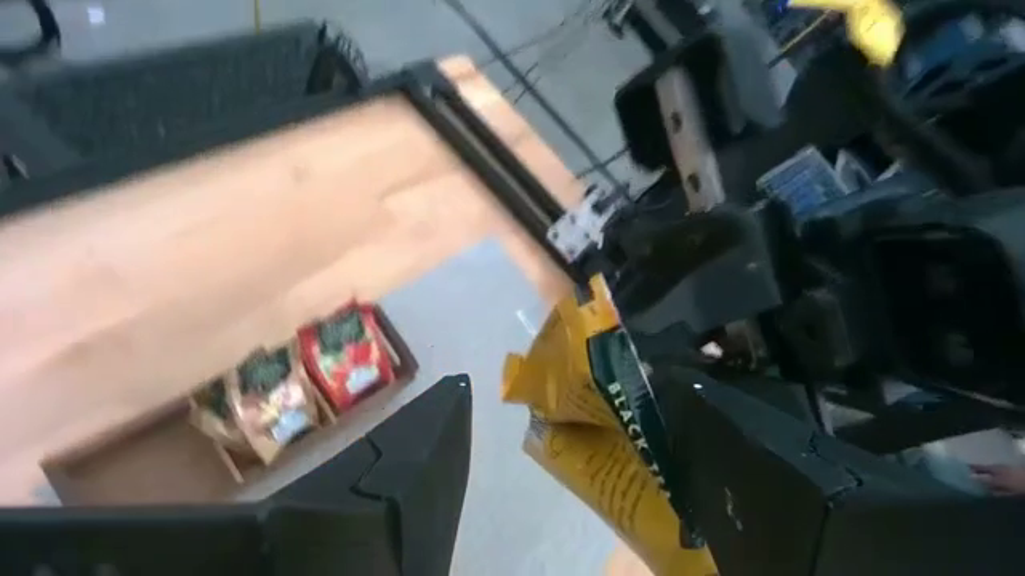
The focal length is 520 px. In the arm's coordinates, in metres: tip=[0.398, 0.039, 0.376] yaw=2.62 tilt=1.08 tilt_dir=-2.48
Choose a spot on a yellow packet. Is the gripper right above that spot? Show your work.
Yellow packet: pixel (585, 455)
Going straight down, the gripper lands at: (564, 383)
Offset right in the picture ≈ 0.011 m
Offset up in the picture ≈ -0.012 m
Picture right, in the arm's axes = (cos(yaw), sin(yaw)) = (cos(2.62), sin(2.62)) = (-0.867, 0.498)
Picture up, in the arm's axes = (-sin(yaw), cos(yaw)) = (-0.498, -0.867)
Move = offset right * picture right + offset up * picture up = 0.011 * (-0.867, 0.498) + (-0.012) * (-0.498, -0.867) = (-0.004, 0.016) m
Goal = tip + move = (0.398, 0.039) + (-0.004, 0.016) = (0.394, 0.055) m
Distance to move = sqrt((-0.004)^2 + 0.016^2) = 0.016 m
Lined up (within 0.02 m)? 0.016 < 0.02, so yes
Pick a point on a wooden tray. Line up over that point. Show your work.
Wooden tray: pixel (151, 463)
Going straight down, the gripper lands at: (564, 383)
Offset right in the picture ≈ -0.069 m
Offset up in the picture ≈ 0.060 m, after correcting for the viewing angle (in raw pixels, the point is below the landing spot)
Picture right, in the arm's axes = (cos(yaw), sin(yaw)) = (cos(2.62), sin(2.62)) = (-0.867, 0.498)
Picture up, in the arm's axes = (-sin(yaw), cos(yaw)) = (-0.498, -0.867)
Move = offset right * picture right + offset up * picture up = -0.069 * (-0.867, 0.498) + 0.060 * (-0.498, -0.867) = (0.030, -0.086) m
Goal = tip + move = (0.398, 0.039) + (0.030, -0.086) = (0.428, -0.047) m
Distance to move = sqrt(0.030^2 + (-0.086)^2) = 0.091 m
Lined up to begin with (within 0.02 m)? 0.091 >= 0.02, so no
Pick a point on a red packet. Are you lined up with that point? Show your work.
Red packet: pixel (343, 346)
Going straight down, the gripper lands at: (564, 383)
Offset right in the picture ≈ 0.031 m, after correcting for the viewing angle (in raw pixels, the point is left of the landing spot)
Offset up in the picture ≈ 0.161 m
Picture right, in the arm's axes = (cos(yaw), sin(yaw)) = (cos(2.62), sin(2.62)) = (-0.867, 0.498)
Picture up, in the arm's axes = (-sin(yaw), cos(yaw)) = (-0.498, -0.867)
Move = offset right * picture right + offset up * picture up = 0.031 * (-0.867, 0.498) + 0.161 * (-0.498, -0.867) = (-0.107, -0.124) m
Goal = tip + move = (0.398, 0.039) + (-0.107, -0.124) = (0.291, -0.085) m
Distance to move = sqrt((-0.107)^2 + (-0.124)^2) = 0.164 m
Lined up (within 0.02 m)? 0.164 >= 0.02, so no
